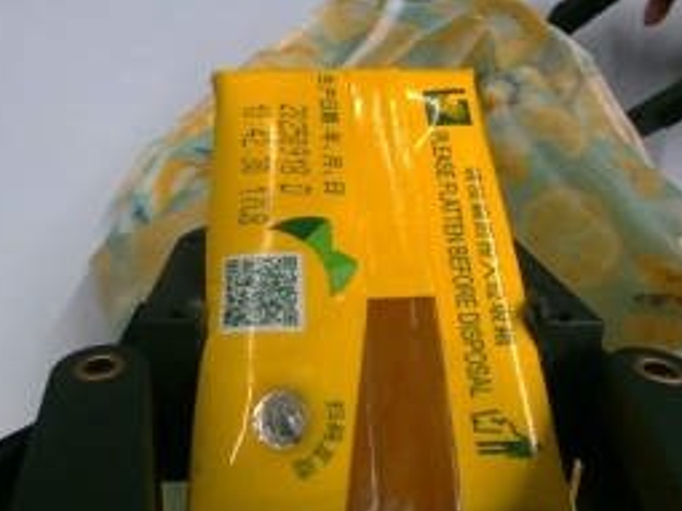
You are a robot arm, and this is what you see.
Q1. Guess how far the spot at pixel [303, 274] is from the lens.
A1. About 3.2 inches.

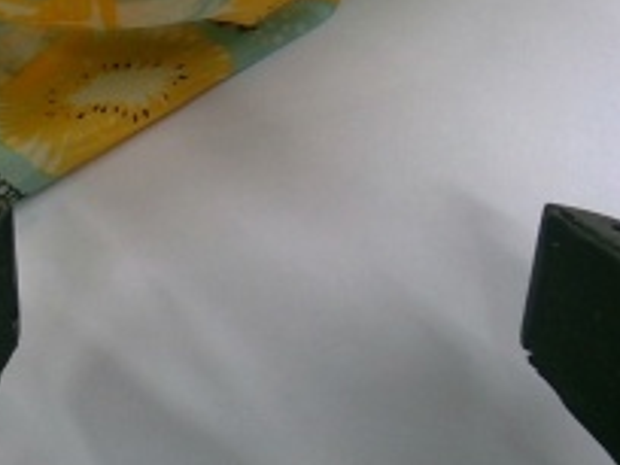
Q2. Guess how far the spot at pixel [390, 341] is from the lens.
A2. About 4.8 inches.

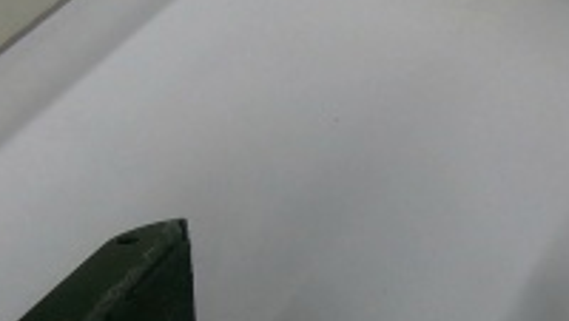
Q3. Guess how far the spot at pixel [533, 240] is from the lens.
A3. About 5.1 inches.

